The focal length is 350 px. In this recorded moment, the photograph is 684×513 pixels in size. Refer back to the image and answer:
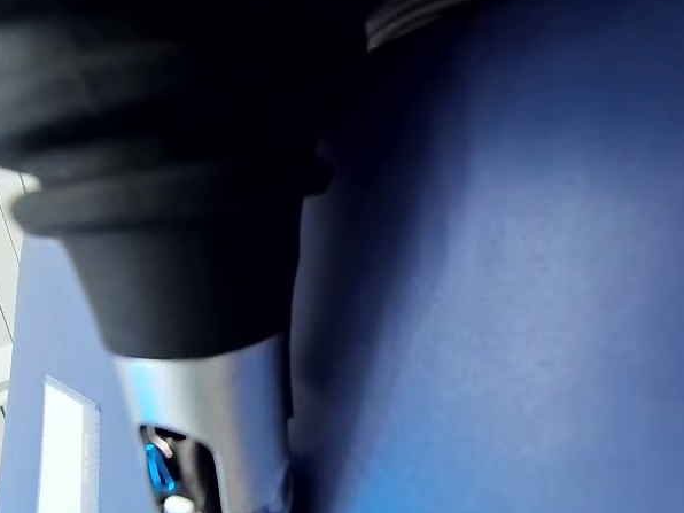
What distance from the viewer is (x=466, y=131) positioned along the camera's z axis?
0.086 metres

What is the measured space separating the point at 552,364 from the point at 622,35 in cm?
7.9

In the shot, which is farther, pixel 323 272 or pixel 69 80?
pixel 323 272

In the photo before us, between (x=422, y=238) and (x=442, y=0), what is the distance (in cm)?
4.9

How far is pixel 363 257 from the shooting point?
104 millimetres

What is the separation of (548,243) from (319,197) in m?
0.060

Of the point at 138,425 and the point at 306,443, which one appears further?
the point at 306,443

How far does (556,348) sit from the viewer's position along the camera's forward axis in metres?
0.094

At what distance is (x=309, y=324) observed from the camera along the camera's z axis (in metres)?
0.136

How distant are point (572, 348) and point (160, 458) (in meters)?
0.116

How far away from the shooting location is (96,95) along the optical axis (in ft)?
0.243

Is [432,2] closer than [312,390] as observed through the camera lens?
Yes

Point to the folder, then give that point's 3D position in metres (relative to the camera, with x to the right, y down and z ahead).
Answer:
(548, 269), at (0.053, 0.003, 0.091)

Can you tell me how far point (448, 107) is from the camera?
86mm

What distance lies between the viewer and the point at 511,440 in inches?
3.76

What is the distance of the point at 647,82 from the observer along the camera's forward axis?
0.224ft

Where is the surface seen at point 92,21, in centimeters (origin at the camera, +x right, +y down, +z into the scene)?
(-4.3, -4.1, 6.0)

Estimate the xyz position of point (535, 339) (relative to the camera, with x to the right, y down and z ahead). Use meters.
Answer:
(0.054, 0.023, 0.097)
